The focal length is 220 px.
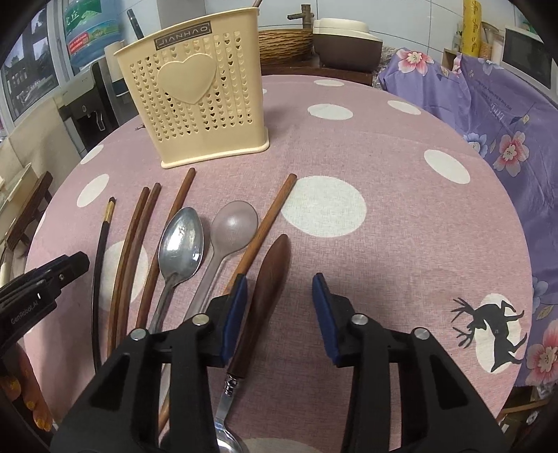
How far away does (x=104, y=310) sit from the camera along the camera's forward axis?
0.386 ft

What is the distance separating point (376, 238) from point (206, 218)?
13.3cm

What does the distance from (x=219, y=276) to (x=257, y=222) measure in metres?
0.046

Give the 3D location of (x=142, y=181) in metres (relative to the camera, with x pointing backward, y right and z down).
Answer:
(-0.215, -0.164, -0.052)

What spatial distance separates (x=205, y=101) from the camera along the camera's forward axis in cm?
17.1

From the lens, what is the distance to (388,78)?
504mm

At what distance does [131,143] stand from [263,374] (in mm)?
399

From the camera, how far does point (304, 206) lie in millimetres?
170

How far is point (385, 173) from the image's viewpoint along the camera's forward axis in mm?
193

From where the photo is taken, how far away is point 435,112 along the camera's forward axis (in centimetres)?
48.2

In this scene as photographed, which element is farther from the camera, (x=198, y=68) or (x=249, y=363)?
(x=198, y=68)

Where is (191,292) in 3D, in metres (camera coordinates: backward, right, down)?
(-0.130, -0.059, 0.045)

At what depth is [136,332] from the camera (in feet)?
0.205

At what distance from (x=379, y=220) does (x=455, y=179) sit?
0.458 ft

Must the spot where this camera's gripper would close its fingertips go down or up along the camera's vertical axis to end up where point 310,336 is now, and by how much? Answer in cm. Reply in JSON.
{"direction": "down", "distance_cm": 2.6}

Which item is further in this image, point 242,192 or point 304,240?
point 242,192

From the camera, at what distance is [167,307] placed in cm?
12.2

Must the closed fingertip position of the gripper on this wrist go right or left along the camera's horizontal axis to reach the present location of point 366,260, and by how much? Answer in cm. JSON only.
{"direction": "right", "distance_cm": 5.8}

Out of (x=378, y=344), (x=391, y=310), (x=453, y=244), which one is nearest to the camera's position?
(x=378, y=344)

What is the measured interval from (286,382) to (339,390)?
0.029 metres

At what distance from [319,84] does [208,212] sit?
0.412 m

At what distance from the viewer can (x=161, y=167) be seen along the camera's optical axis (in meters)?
0.230

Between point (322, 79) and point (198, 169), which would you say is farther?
point (322, 79)

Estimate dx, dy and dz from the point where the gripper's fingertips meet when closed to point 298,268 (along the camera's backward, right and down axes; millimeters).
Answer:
(-8, 11, -8)

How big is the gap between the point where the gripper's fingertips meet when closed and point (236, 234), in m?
0.046

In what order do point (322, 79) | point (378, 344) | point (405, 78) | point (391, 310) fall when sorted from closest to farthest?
point (378, 344)
point (391, 310)
point (322, 79)
point (405, 78)

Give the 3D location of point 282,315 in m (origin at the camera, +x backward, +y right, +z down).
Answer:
(-0.118, 0.002, 0.053)
